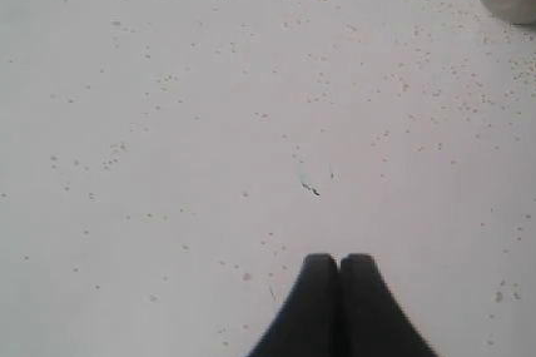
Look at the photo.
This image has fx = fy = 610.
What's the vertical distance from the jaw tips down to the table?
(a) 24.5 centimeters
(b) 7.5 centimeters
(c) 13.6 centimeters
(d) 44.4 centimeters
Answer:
a
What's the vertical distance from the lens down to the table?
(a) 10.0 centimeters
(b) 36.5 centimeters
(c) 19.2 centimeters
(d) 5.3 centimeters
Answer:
b
